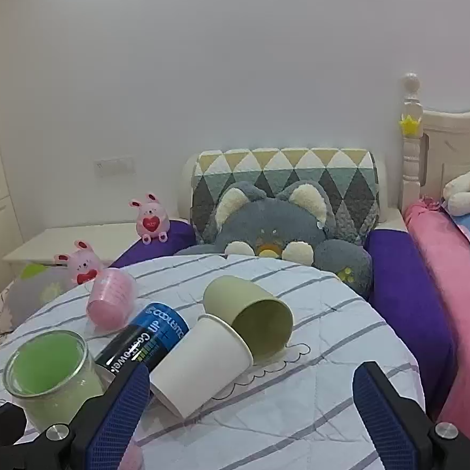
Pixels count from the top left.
[request] Horizontally in the photo, is the path from the pink cup at (112, 295) to the white cup at (213, 355) to the right or to the left?
[reply] right
[request] Can you tell me if the white cup at (213, 355) is narrow enough for a gripper that opens to 4 cm?
[reply] no
